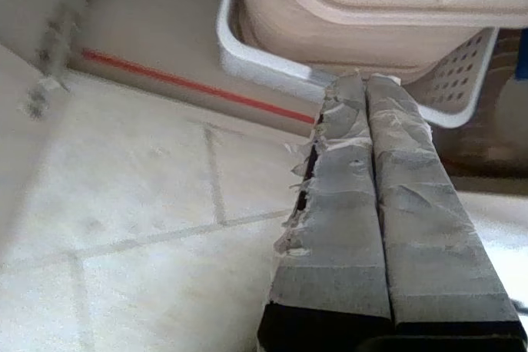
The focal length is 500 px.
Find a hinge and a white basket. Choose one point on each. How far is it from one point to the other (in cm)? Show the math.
Hinge: at (54, 51), depth ≈ 46.6 cm
White basket: at (446, 89), depth ≈ 51.8 cm
Gap across the image ≈ 38.3 cm
Depth gap = 51.8 - 46.6 = 5.2 cm
Straight-line distance = √(gap across the image² + depth gap²) = √(38.3² + 5.2²) = 38.7 cm
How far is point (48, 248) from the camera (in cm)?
60.3
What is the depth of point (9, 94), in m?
0.40
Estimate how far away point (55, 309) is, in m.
0.60
